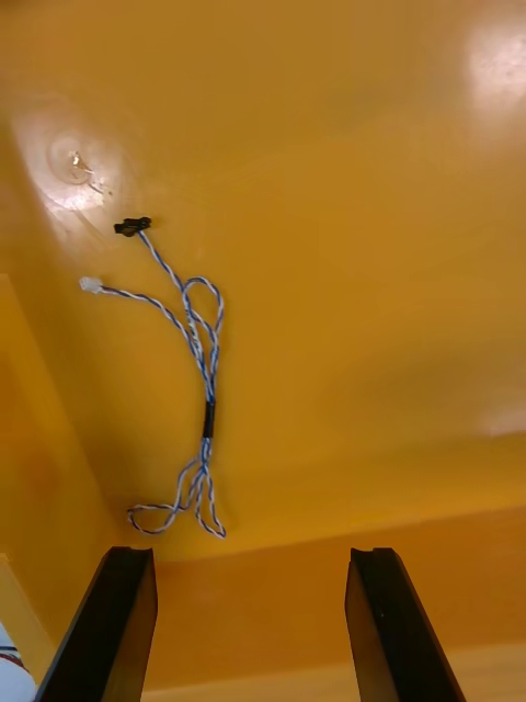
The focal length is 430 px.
As far as I can tell, point [424, 282] is 18.5 cm from the camera.
In the depth comparison of point [370, 332] and point [317, 534], the closer one is point [370, 332].
From point [424, 282] to point [281, 189] it is 7.2 cm.
The range from the camera to point [281, 189] is 17.3 cm.
A straight line from point [171, 359] to point [78, 466] would be 7.4 cm long.
The estimated depth of point [505, 47] from the camera is 15.5 cm.
